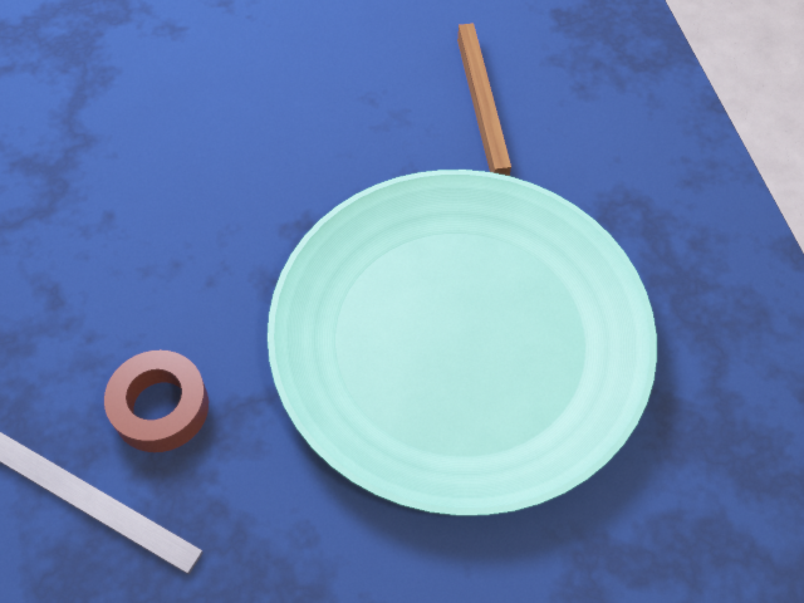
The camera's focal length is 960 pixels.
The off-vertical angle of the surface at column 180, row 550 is 90 degrees.
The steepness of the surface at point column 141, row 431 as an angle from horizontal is 0 degrees.
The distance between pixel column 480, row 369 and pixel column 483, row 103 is 8 inches.
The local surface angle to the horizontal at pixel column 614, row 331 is 22 degrees.
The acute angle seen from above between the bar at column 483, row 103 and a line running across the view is 81 degrees.
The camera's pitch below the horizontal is 61 degrees.
